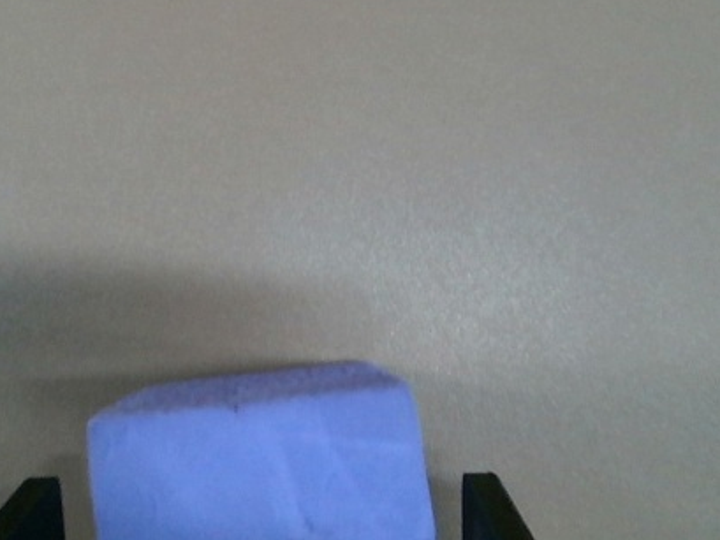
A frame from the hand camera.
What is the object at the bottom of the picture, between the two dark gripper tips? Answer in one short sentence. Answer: It is a bluish-purple block.
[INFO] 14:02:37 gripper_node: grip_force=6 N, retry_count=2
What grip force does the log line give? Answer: 6 N
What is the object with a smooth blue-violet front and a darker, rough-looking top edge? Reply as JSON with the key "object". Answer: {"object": "block"}
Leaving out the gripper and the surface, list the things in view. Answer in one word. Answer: Block
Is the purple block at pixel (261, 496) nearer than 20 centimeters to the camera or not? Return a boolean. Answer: true
